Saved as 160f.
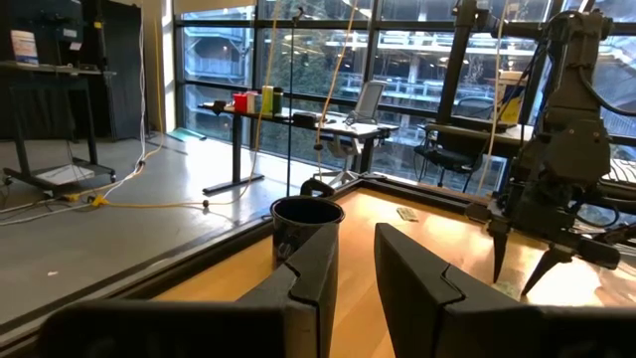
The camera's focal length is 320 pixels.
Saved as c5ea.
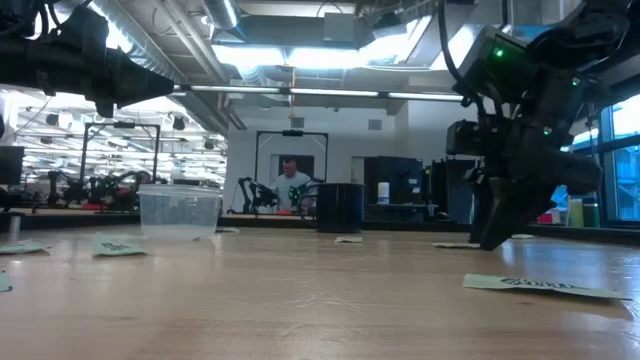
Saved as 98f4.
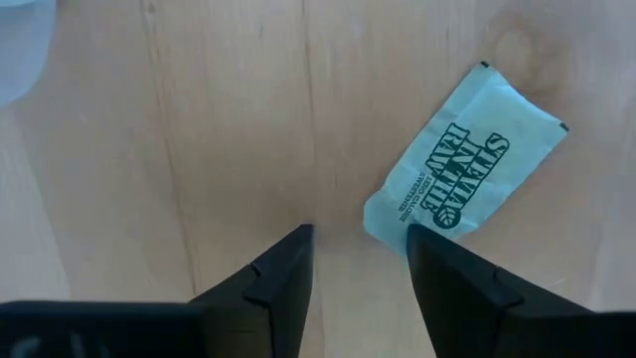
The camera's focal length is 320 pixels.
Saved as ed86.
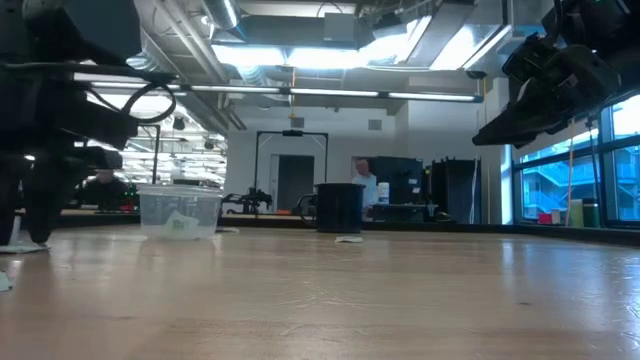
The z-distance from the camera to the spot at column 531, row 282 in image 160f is 44.7cm.
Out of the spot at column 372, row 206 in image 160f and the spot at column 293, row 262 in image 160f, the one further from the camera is the spot at column 372, row 206 in image 160f.
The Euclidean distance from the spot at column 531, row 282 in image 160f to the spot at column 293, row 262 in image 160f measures 49.3cm.
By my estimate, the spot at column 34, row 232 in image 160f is 196.9cm from the camera.
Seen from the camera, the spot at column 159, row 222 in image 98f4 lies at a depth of 10.4cm.
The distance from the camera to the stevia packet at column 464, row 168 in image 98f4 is 9.7cm.
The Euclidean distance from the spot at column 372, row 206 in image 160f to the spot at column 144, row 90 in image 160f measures 405.1cm.
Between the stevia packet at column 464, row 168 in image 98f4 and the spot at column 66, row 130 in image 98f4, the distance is 12.1cm.
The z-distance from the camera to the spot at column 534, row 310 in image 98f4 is 5.4cm.
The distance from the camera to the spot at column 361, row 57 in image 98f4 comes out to 8.9cm.
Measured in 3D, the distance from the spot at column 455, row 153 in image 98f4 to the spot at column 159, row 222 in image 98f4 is 9.6cm.
